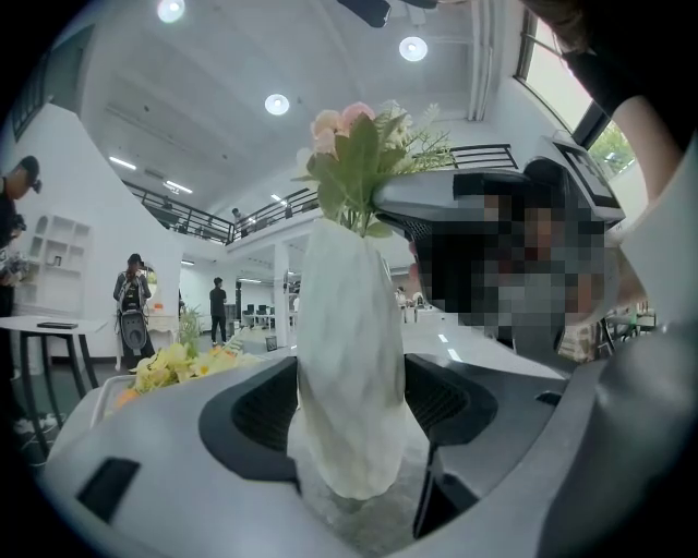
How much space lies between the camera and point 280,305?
10.209 feet

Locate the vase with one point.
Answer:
[347,350]

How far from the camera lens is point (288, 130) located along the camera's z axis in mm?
3546

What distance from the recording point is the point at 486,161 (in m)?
2.177

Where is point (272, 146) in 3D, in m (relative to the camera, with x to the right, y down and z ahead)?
(-2.379, -4.002, 3.915)

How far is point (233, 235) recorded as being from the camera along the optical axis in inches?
180.51

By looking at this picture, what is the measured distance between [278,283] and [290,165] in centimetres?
417.5

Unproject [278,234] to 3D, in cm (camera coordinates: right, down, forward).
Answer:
(-161.1, -97.6, 344.5)

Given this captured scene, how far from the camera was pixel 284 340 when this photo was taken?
297.6 centimetres

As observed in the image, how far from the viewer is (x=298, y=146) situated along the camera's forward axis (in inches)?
160.87

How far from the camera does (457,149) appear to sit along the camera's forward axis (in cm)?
234.3

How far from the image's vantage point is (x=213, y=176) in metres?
4.192
